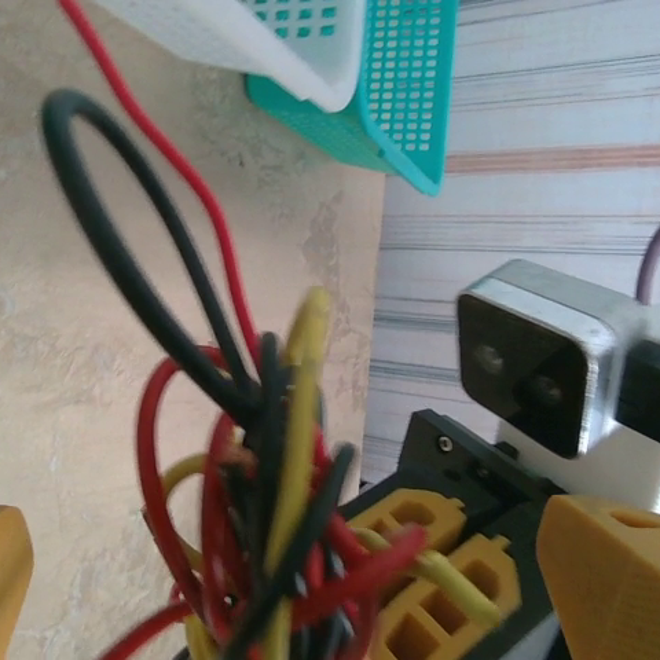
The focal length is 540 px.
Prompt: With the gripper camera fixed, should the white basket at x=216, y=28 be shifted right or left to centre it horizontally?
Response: right

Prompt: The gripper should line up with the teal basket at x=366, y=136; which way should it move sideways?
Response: right

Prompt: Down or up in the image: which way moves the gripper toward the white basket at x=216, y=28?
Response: up

